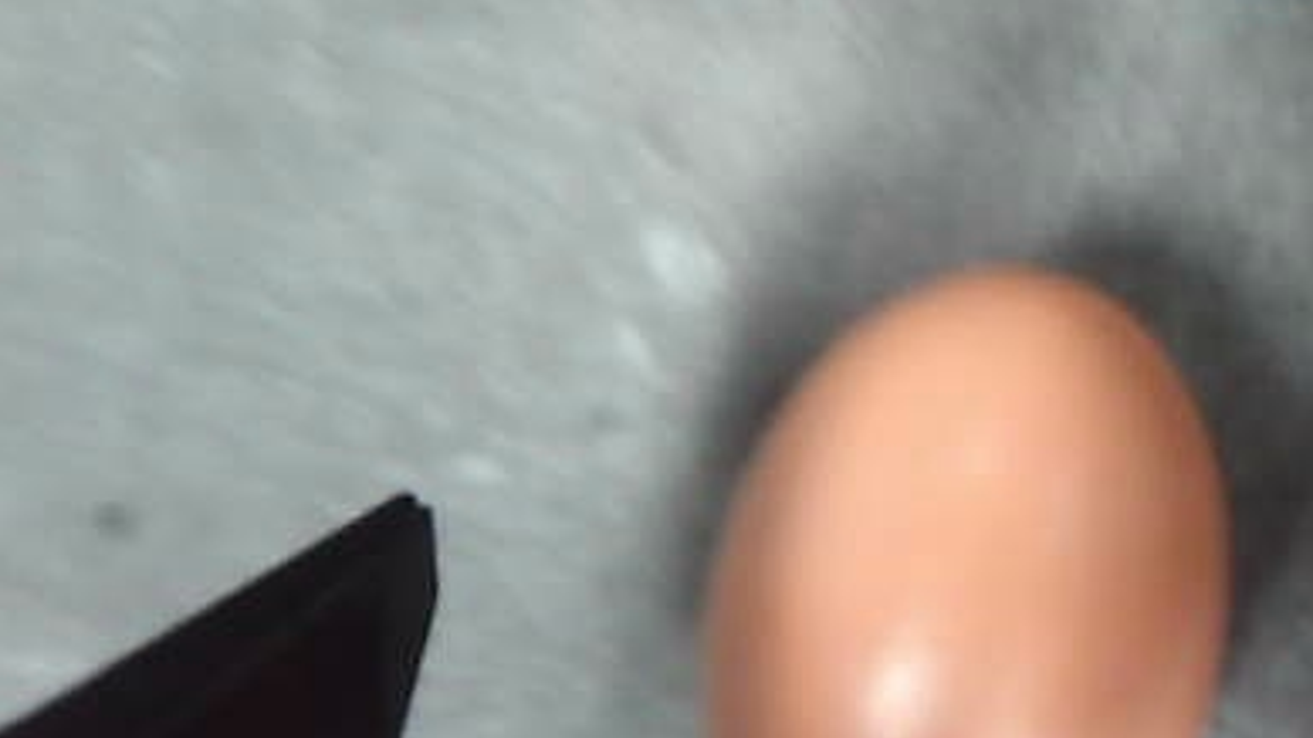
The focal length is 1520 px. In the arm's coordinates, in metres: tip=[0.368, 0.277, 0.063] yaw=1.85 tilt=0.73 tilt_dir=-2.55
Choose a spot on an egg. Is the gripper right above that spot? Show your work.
Egg: at (966, 627)
Where the gripper would land: (895, 537)
Error right in the image ≈ 0.005 m
Error up in the image ≈ -0.007 m
Image right, in the arm's axes = (cos(yaw), sin(yaw)) = (cos(1.85), sin(1.85)) = (-0.276, 0.961)
Image up, in the arm's axes = (-sin(yaw), cos(yaw)) = (-0.961, -0.276)
Move = error right · image right + error up · image up = 0.005 · (-0.276, 0.961) + (-0.007) · (-0.961, -0.276) = (0.005, 0.007) m
Target = tip + move = (0.368, 0.277) + (0.005, 0.007) = (0.373, 0.284) m
Length of the move = √(0.005² + 0.007²) = 0.009 m
Lined up (within 0.02 m)? 0.009 < 0.02, so yes
